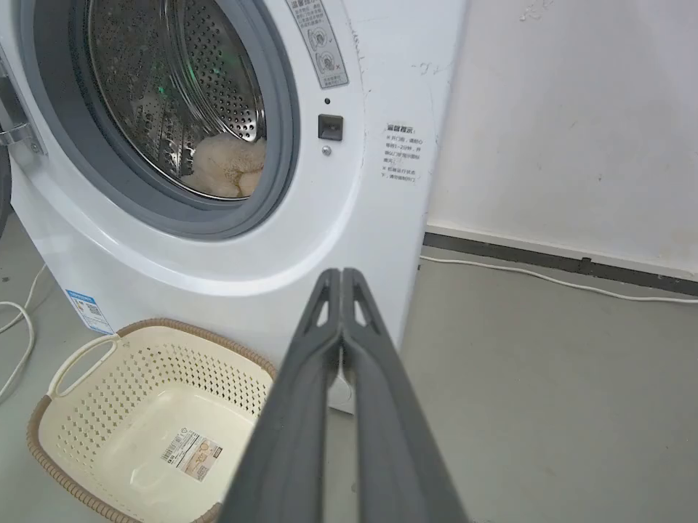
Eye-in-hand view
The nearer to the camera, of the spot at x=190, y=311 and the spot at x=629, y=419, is the spot at x=190, y=311.
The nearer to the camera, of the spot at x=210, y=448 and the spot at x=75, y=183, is the spot at x=75, y=183.
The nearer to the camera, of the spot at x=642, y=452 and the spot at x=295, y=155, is the spot at x=295, y=155.
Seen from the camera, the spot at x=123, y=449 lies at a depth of fifty-four centimetres.
